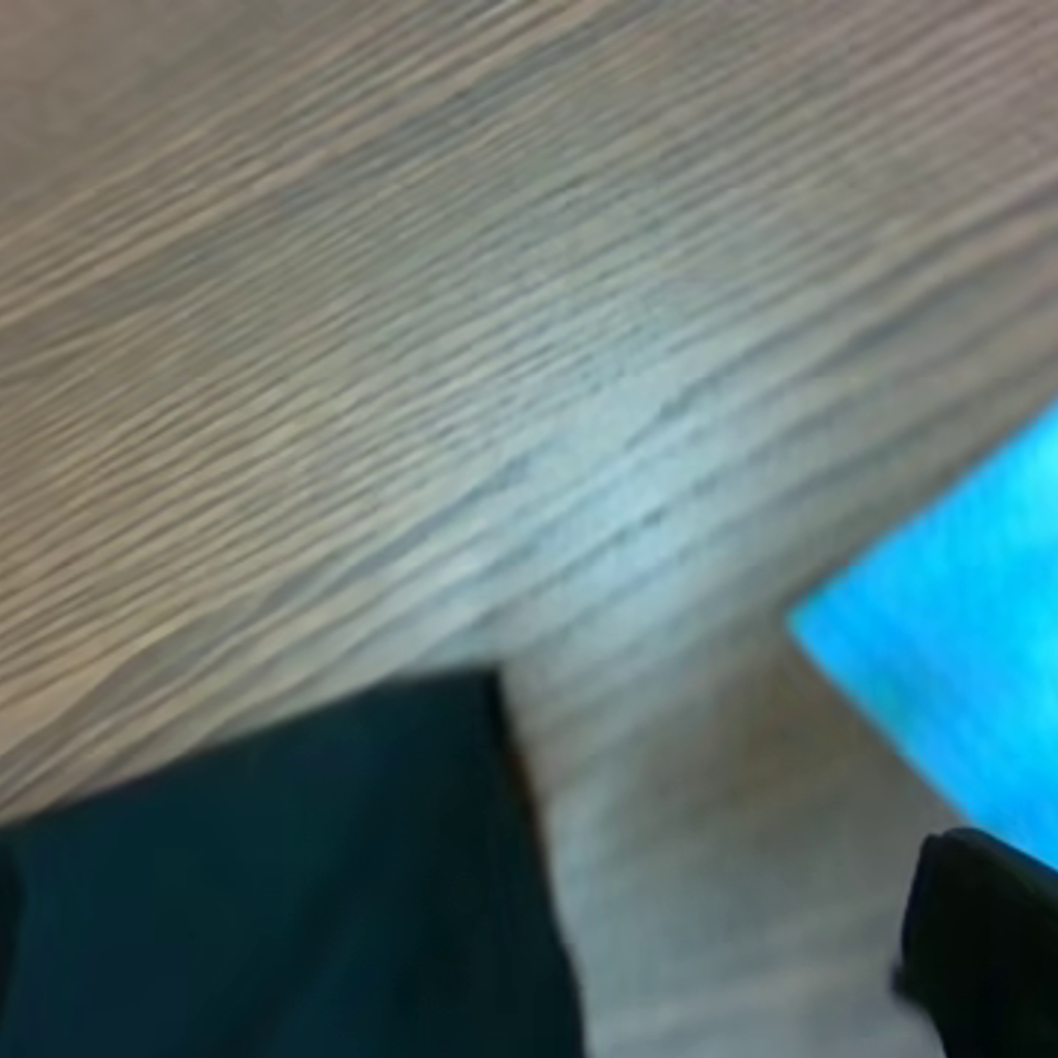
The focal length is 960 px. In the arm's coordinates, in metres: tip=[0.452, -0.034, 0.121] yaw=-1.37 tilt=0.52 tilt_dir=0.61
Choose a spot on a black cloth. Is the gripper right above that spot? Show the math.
Black cloth: at (284, 900)
Where the gripper would land: (588, 706)
Offset right in the picture ~ -0.074 m
Offset up in the picture ~ -0.050 m
Picture right, in the arm's axes = (cos(yaw), sin(yaw)) = (cos(-1.37), sin(-1.37)) = (0.199, -0.980)
Picture up, in the arm's axes = (-sin(yaw), cos(yaw)) = (0.980, 0.199)
Move = offset right * picture right + offset up * picture up = -0.074 * (0.199, -0.980) + (-0.050) * (0.980, 0.199) = (-0.064, 0.063) m
Goal = tip + move = (0.452, -0.034) + (-0.064, 0.063) = (0.388, 0.029) m
Length of the move = sqrt((-0.064)**2 + 0.063**2) = 0.090 m
Lined up (within 0.02 m)? 0.090 >= 0.02, so no
